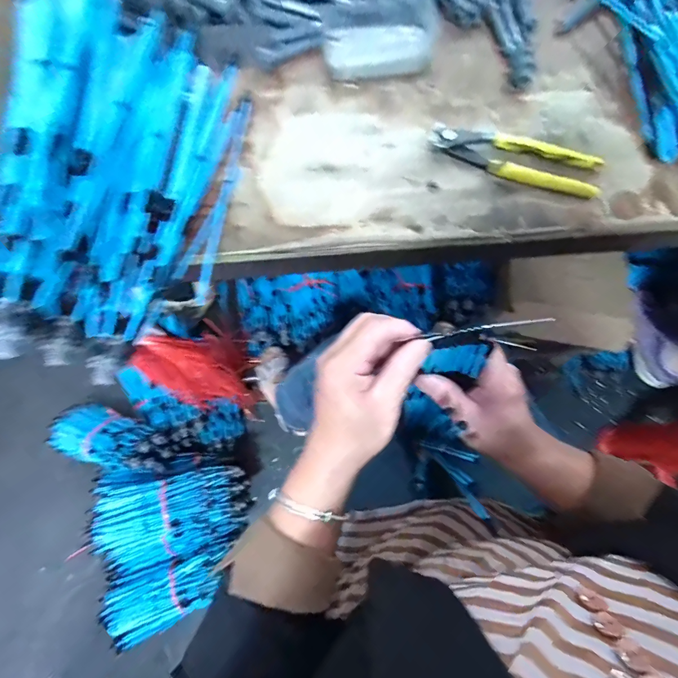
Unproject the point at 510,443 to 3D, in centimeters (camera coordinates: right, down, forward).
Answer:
(13.2, 8.0, 27.9)

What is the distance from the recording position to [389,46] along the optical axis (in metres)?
0.422

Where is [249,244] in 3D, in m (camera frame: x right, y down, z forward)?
(-0.081, -0.086, 0.327)

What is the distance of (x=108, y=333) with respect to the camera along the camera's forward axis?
10.78 inches

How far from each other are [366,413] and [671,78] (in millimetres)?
475

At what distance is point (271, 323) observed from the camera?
34.29 inches

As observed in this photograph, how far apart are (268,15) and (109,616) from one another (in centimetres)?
116.1

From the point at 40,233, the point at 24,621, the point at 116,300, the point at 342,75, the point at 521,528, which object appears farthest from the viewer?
the point at 24,621

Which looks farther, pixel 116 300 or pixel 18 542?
pixel 18 542

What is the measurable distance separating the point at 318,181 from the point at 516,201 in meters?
0.197

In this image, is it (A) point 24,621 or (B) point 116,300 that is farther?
(A) point 24,621

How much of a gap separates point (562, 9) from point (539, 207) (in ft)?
1.028

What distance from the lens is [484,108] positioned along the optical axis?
1.265ft

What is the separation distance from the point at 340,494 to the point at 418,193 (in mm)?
281

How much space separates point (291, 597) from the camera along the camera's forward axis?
0.772ft

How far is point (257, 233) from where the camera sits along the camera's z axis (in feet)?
1.080

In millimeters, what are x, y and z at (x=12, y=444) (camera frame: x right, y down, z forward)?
(-1241, 399, 1378)

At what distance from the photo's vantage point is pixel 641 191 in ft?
1.161

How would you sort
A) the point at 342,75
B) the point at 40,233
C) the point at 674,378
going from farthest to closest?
the point at 674,378 → the point at 342,75 → the point at 40,233

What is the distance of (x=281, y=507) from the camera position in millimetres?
254

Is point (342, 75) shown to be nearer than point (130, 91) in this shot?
No

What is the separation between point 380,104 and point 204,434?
849 mm

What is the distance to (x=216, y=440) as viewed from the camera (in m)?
0.958
